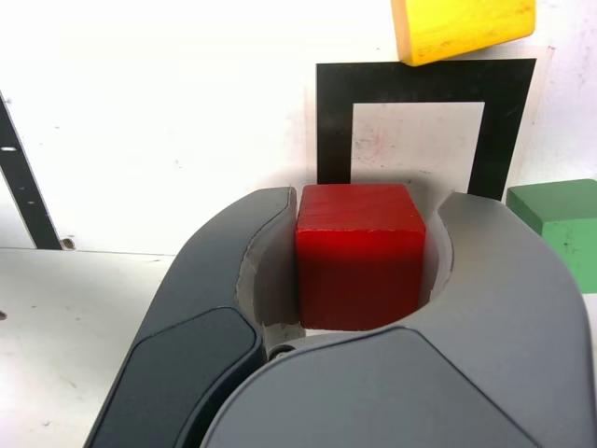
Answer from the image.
(1) For this image, determine the depth of point (x=114, y=121). Use mm.
Solution: Approximately 195 mm
(2) How far is point (x=112, y=321) from me, looking through this camera in mm?
Solution: Approximately 267 mm
(3) Does point (x=122, y=198) lie farther from the camera than point (x=298, y=36)?
Solution: Yes
(4) What depth would a depth sensor at the camera report for point (x=164, y=151) in mm?
Solution: Approximately 200 mm
(5) Report the depth value at point (x=577, y=101). Use mm.
Solution: Approximately 166 mm
